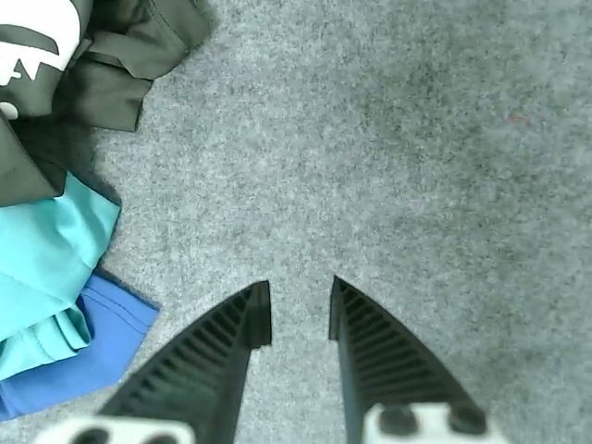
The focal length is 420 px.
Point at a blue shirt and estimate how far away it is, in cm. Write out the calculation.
Pixel: (66, 363)
Edges: (32, 413), (133, 295)
Apparent span = sqrt((133 - 32)^2 + (413 - 295)^2) = 155 px
Real span ≈ 9.0 cm
Depth = focal length * real span / apparent span = 420 * 9.0 / 155 = 24.4 cm
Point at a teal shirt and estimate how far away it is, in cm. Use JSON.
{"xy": [45, 250], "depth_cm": 21.5}
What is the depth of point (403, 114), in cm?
22.3
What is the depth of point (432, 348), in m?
0.247
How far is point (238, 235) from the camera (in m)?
0.237
